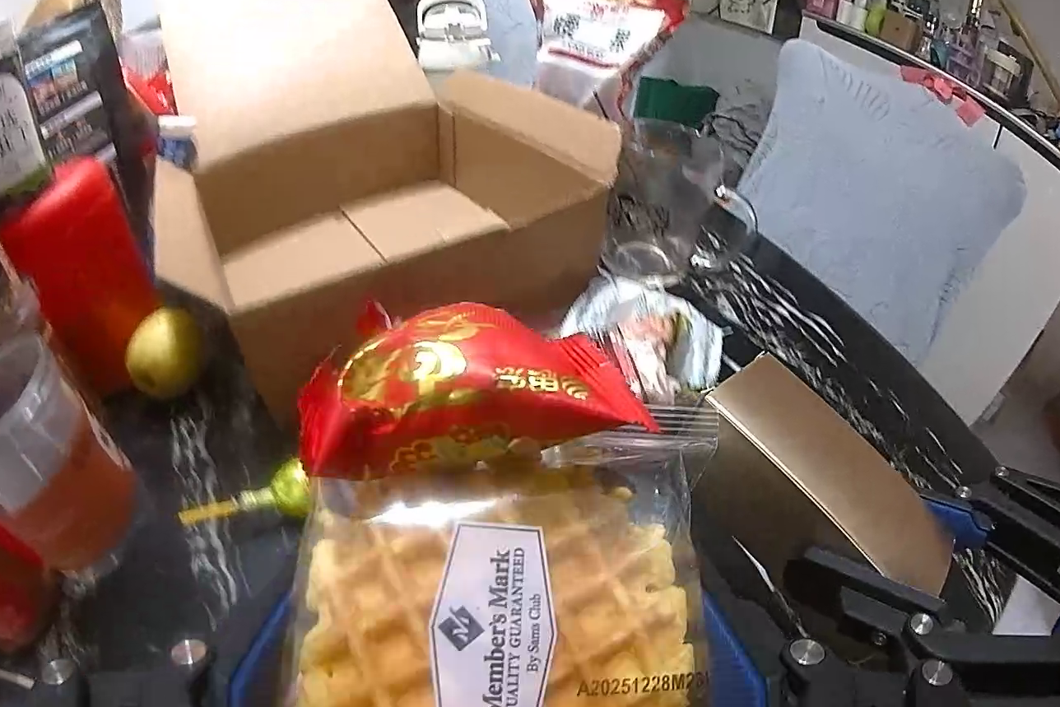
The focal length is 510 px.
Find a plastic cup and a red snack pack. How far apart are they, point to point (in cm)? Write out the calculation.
Plastic cup: at (67, 513), depth ~ 18.0 cm
Red snack pack: at (455, 383), depth ~ 8.8 cm
Offset in the image plane ~ 21.0 cm
Depth offset = 18.0 - 8.8 = 9.2 cm
Straight-line distance = sqrt(offset in the image plane**2 + depth offset**2) = sqrt(21.0**2 + 9.2**2) = 22.9 cm
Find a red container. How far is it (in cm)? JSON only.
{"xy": [72, 264], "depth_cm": 21.8}
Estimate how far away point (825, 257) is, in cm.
60.1
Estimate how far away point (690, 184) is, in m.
0.293
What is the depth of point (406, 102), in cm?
40.4
